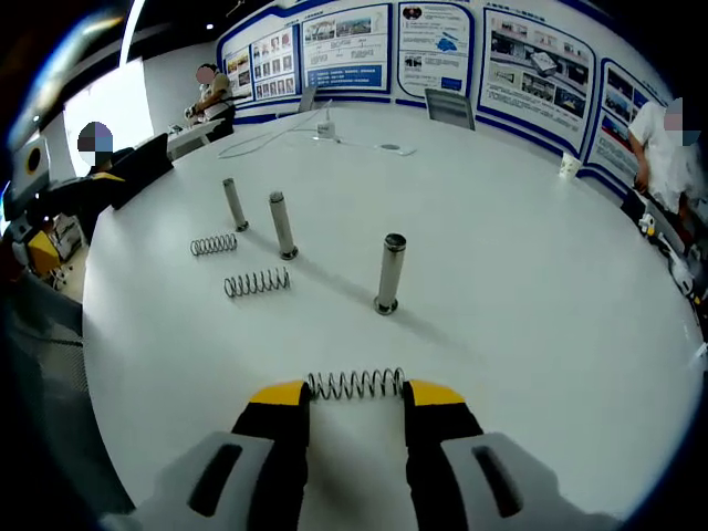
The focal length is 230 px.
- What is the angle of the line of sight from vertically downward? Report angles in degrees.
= 45
